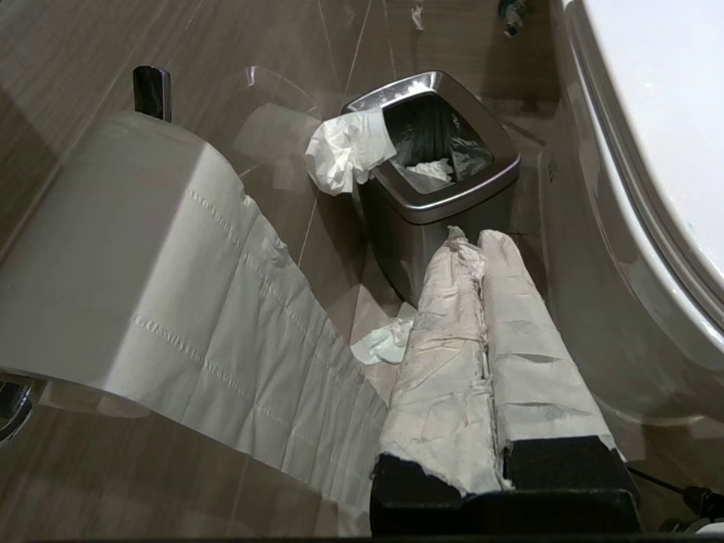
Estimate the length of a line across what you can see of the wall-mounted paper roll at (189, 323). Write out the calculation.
Real size ≈ 9.8 cm
Endpoints: (160, 413), (237, 176)
Apparent size = sqrt((237 - 160)^2 + (413 - 176)^2) = 249 px
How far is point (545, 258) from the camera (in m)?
0.873
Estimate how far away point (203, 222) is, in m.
0.188
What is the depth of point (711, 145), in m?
0.387
